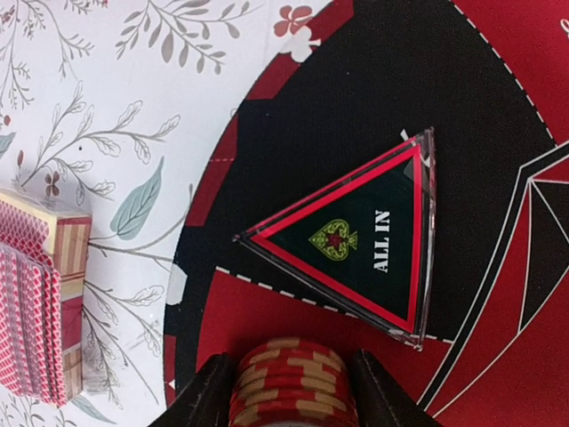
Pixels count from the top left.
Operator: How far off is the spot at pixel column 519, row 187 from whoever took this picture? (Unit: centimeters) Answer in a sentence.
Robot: The distance from the camera to the spot at pixel column 519, row 187 is 8.8 cm.
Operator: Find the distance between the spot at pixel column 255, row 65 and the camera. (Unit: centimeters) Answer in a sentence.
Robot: The depth of the spot at pixel column 255, row 65 is 9.9 cm.
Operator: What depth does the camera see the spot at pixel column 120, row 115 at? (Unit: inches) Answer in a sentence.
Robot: The spot at pixel column 120, row 115 has a depth from the camera of 4.1 in.
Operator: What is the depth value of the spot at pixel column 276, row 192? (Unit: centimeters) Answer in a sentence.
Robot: The distance from the camera to the spot at pixel column 276, row 192 is 9.7 cm.
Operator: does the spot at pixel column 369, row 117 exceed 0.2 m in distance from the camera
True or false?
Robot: false
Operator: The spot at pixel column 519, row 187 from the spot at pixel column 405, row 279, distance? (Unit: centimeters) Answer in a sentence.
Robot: The segment joining the spot at pixel column 519, row 187 and the spot at pixel column 405, row 279 has a length of 5.7 cm.
